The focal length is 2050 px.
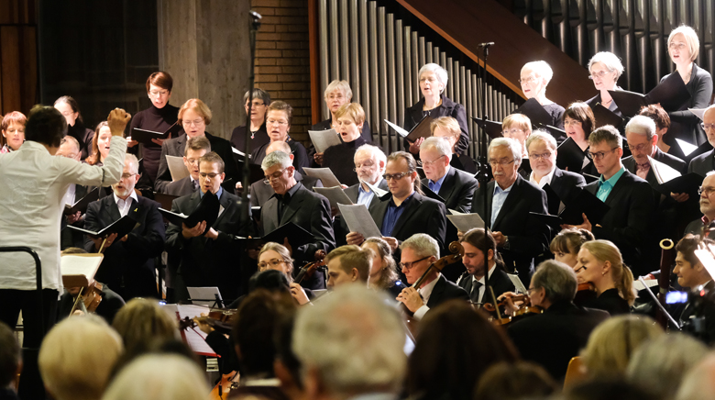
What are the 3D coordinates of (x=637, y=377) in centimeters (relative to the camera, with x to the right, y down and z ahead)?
(63, 40, 458)

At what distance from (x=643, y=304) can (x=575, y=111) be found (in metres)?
3.08

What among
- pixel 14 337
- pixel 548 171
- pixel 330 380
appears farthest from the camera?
pixel 548 171

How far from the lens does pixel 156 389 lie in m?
3.47

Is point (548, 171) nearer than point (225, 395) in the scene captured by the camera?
No

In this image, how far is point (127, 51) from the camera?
19495mm

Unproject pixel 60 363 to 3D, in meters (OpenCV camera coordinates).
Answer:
(-0.75, 0.41, 5.16)

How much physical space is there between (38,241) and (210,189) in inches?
165

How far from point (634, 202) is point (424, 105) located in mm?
4990

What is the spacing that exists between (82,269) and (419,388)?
5.11 meters

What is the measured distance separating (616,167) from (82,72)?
9.44 meters

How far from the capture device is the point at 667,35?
19532 millimetres

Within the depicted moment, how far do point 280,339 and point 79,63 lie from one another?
617 inches

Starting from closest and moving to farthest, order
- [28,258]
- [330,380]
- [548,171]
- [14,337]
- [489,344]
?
[330,380] < [489,344] < [14,337] < [28,258] < [548,171]

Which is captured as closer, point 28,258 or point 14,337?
point 14,337

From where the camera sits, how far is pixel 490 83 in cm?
1901

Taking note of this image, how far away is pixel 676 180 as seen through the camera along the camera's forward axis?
1124 cm

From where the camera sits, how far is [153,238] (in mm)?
12602

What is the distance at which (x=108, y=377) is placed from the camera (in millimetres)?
5208

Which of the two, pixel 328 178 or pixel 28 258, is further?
pixel 328 178

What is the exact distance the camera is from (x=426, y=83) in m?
15.6

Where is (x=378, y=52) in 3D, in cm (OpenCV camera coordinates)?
(19, -134, 1864)

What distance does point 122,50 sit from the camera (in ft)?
64.2
